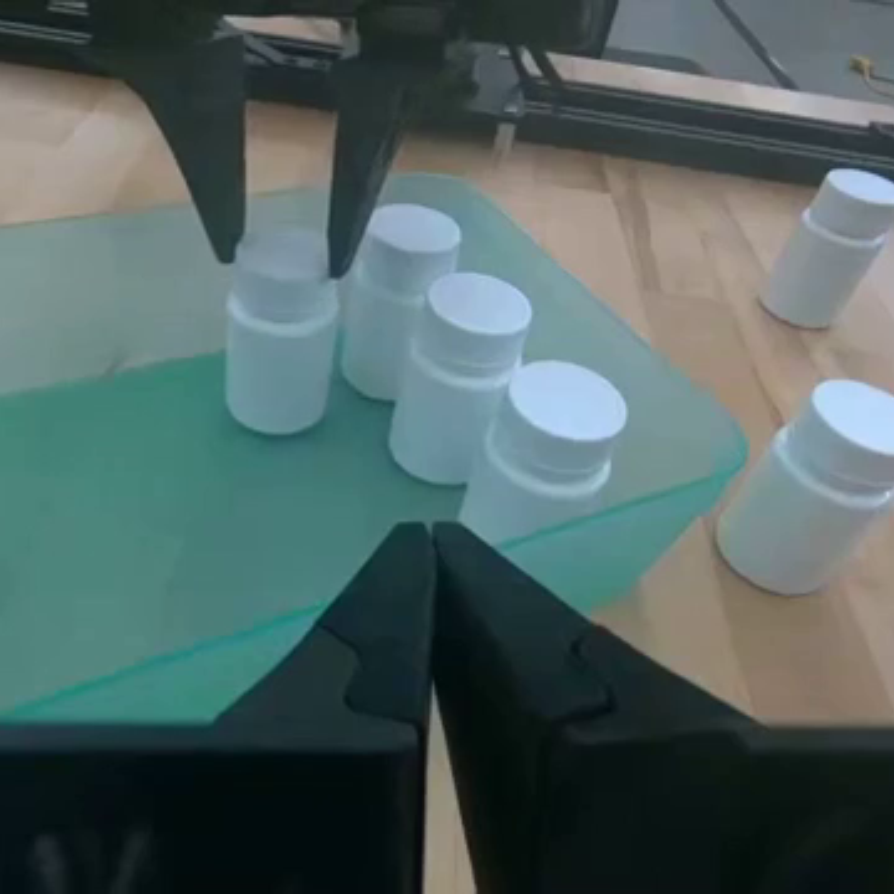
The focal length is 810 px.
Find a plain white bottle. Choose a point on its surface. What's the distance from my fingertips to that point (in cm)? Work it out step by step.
Where the fingertips would meet: pixel (428, 587), depth: about 10.9 cm
Plain white bottle: pixel (818, 487), depth: about 25.8 cm
Forward = object depth - fingertip depth = 25.8 - 10.9 = 14.9 cm
Right of the fingertips: about 13.9 cm
Down from the fingertips: about -0.6 cm
Straight-line distance = sqrt(forward^2 + right^2 + down^2) = sqrt(14.9^2 + 13.9^2 + (-0.6)^2) = 20.4 cm
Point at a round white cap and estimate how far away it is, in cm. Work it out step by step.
Location: (857, 202)
Edge pixels: (823, 187), (892, 221)
Size in the image = sqrt((892 - 823)^2 + (221 - 187)^2) = 77 px
Physical size: about 3.5 cm
Depth = focal length * physical size / size in the image = 810 * 3.5 / 77 = 36.8 cm
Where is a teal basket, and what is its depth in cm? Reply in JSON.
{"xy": [68, 555], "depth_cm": 26.5}
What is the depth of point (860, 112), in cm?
65.4
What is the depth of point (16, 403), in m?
0.31
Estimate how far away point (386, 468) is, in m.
0.31
